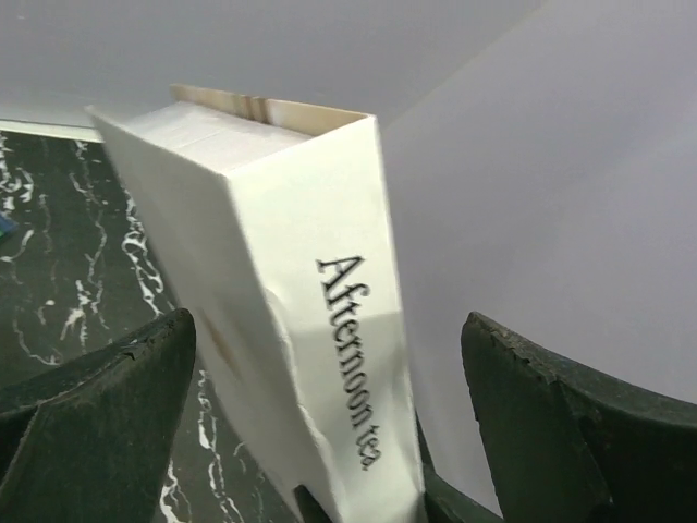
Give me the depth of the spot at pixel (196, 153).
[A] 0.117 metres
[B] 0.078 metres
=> [A] 0.117 metres
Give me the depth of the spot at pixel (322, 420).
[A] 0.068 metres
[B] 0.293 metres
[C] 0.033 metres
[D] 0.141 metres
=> [D] 0.141 metres
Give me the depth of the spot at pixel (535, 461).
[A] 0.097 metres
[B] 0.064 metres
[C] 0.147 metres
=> [A] 0.097 metres
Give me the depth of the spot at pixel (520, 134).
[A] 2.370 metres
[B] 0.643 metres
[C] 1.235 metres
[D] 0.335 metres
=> [B] 0.643 metres
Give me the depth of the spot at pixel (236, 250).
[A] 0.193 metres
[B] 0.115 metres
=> [B] 0.115 metres
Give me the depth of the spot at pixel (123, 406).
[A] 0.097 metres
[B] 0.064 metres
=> [A] 0.097 metres
